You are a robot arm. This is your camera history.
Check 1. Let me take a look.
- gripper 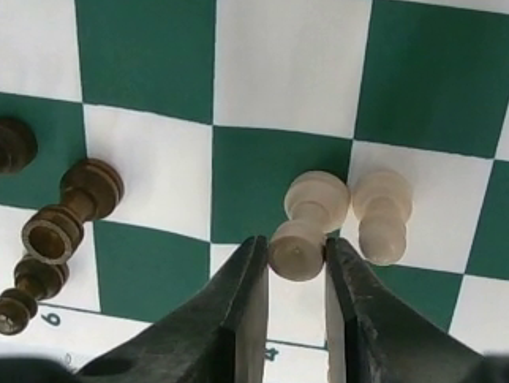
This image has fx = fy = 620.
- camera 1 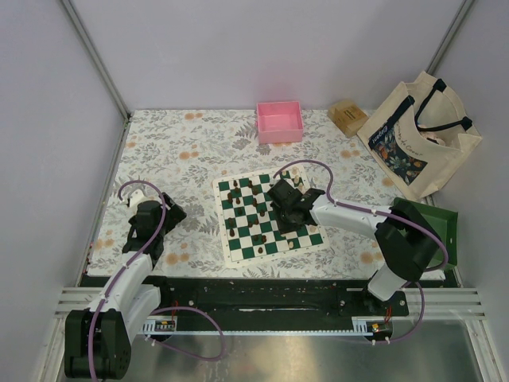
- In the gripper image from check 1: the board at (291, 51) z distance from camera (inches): 6.0
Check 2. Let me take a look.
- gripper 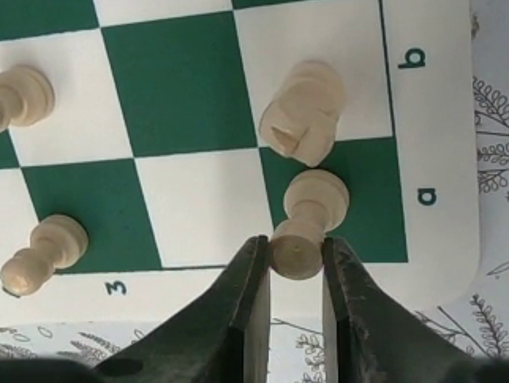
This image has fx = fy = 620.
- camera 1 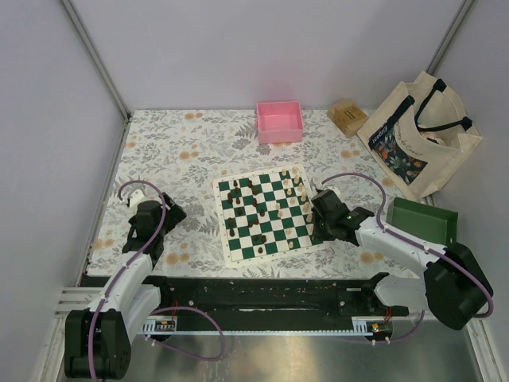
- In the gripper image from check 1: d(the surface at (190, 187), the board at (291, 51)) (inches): 2.0
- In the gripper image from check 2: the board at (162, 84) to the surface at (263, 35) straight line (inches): 1.2
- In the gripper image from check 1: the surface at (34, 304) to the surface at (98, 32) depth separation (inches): 1.0
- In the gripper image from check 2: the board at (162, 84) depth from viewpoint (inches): 6.7
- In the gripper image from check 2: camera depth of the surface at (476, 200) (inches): 6.4
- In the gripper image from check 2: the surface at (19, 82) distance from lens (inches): 6.7
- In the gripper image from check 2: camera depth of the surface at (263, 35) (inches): 6.2
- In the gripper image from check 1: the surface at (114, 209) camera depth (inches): 7.3
